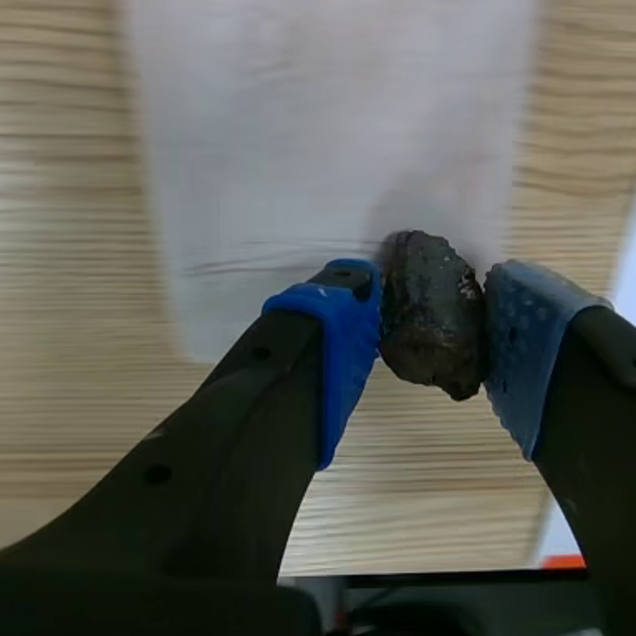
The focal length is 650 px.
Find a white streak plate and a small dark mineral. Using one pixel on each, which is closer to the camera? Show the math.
White streak plate: at (320, 86), depth ~ 10.6 cm
Small dark mineral: at (429, 305), depth ~ 12.9 cm
Compare the depths: 10.6 < 12.9
Closer: white streak plate
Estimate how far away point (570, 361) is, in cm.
10.7
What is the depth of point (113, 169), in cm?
11.6
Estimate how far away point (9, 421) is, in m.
0.148
